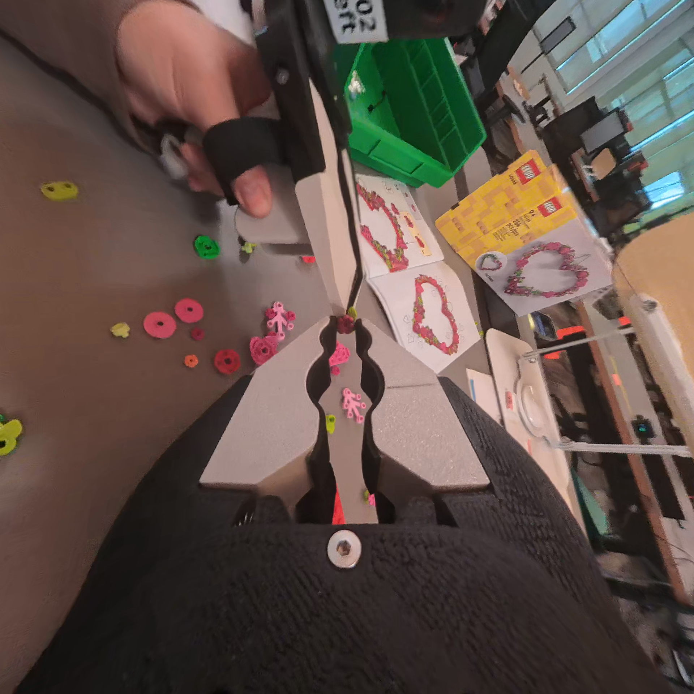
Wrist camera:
What's the z-distance of the spot at (266, 41) from the camera?
(A) 7 centimeters
(B) 11 centimeters
(C) 4 centimeters
(D) 3 centimeters
Answer:
B
How far does the spot at (33, 260) lie from the point of view of this shot?
(A) 7 centimeters
(B) 15 centimeters
Answer:
B
What is the distance between the camera and the spot at (170, 127)?
(A) 31 centimeters
(B) 58 centimeters
(C) 16 centimeters
Answer:
C
Tell me if the spot at (329, 342) is farther away than the spot at (660, 60).
(A) No
(B) Yes
Answer:
A
How far apart are the spot at (33, 260) and the spot at (660, 60) in real space, point to point?
(A) 823 centimeters
(B) 219 centimeters
(C) 1597 centimeters
(D) 425 centimeters
Answer:
A
Which one is less deep in the scene, the spot at (399, 466) or the spot at (91, 72)?
(A) the spot at (399, 466)
(B) the spot at (91, 72)
Answer:
A
Now find how far the spot at (266, 41) is from the spot at (399, 466).
(A) 33 centimeters
(B) 16 centimeters
Answer:
B
